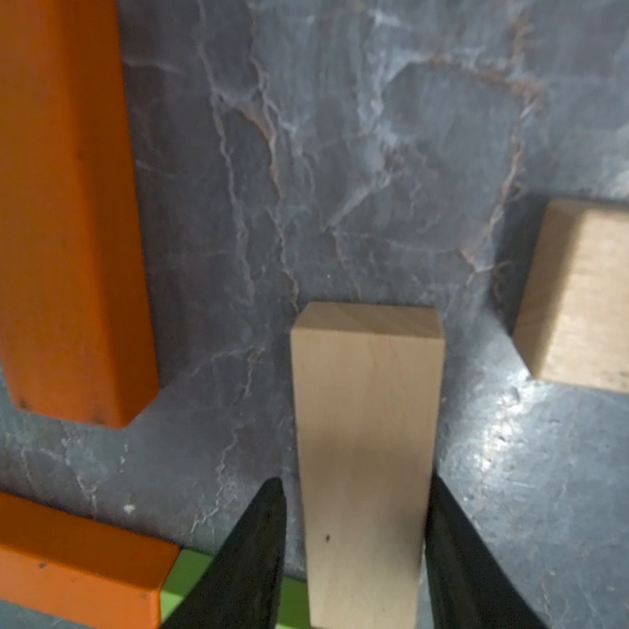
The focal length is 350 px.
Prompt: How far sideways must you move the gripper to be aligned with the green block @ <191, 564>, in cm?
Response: left by 5.4 centimetres

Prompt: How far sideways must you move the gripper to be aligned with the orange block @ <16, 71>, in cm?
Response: left by 6.2 centimetres

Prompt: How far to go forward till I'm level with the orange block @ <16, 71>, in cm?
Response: 1.1 centimetres

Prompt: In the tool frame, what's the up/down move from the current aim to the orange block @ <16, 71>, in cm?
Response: up by 9.5 centimetres

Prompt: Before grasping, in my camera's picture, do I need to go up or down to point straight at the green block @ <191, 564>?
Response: down

